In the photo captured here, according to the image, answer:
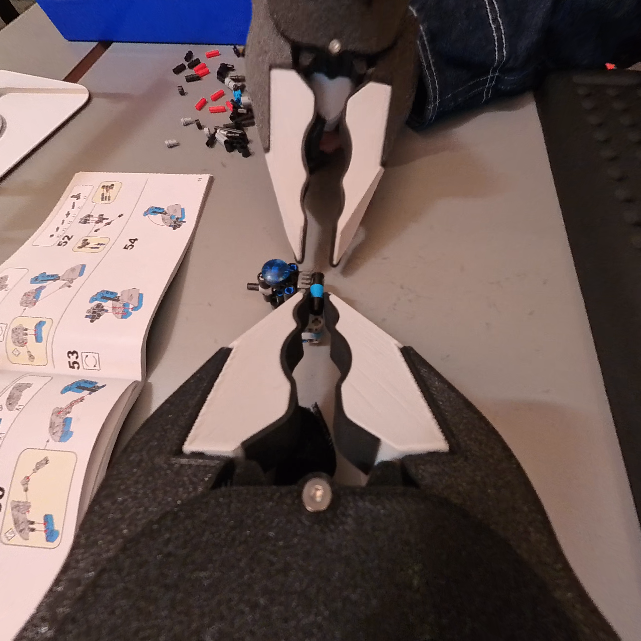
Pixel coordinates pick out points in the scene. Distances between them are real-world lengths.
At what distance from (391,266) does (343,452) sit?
14.9 cm

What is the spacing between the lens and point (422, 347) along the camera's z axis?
171mm

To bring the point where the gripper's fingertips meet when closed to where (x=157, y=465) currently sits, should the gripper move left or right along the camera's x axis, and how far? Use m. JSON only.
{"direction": "left", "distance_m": 0.036}

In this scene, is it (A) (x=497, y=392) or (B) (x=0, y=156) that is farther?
(B) (x=0, y=156)

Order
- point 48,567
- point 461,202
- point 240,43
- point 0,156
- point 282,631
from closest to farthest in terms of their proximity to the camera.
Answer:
point 282,631 < point 48,567 < point 461,202 < point 0,156 < point 240,43

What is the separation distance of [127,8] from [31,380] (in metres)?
0.428

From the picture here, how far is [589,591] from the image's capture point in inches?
4.81

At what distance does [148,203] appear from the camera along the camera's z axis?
8.98 inches

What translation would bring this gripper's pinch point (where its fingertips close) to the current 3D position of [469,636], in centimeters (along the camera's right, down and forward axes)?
(2.0, 5.8, -11.6)

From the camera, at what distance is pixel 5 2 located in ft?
4.360

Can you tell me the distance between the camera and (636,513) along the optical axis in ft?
0.437

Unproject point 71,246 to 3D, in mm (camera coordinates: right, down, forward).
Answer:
(-191, -57, 206)

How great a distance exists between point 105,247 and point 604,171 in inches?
14.94

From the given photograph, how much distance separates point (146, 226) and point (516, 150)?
325 mm

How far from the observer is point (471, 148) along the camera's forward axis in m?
0.243

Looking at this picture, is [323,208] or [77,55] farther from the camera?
[77,55]

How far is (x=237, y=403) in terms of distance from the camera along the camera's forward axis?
7.4 cm

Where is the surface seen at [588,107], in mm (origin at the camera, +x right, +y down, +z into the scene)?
(230, -183, 230)

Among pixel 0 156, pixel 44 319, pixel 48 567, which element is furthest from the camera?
pixel 0 156

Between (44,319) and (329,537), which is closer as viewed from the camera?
(329,537)

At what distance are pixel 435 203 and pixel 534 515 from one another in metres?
0.220

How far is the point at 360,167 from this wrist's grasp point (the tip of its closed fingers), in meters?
0.080

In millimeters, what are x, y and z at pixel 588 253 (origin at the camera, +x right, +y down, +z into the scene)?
(184, -46, 185)

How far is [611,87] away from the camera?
0.238 m

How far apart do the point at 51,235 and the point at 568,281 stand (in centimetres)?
38.8

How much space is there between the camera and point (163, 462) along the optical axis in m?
0.060

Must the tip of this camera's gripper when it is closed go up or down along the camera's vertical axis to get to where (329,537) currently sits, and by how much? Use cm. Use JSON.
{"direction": "down", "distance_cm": 5.2}
